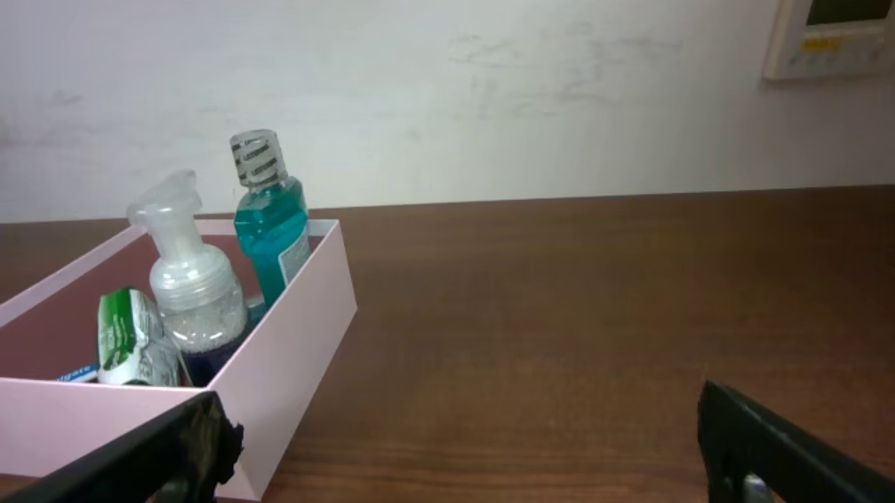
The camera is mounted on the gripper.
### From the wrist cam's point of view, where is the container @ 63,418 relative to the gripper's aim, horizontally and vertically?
Left 20.3 centimeters, down 11.0 centimeters

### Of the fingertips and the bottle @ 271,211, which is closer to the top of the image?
The bottle @ 271,211

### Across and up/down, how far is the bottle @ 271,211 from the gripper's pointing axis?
Left 11.9 centimeters, down 3.4 centimeters

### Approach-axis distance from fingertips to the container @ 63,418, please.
10.7 centimeters

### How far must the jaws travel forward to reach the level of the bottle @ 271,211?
22.2 centimeters

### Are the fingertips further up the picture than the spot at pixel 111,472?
Yes

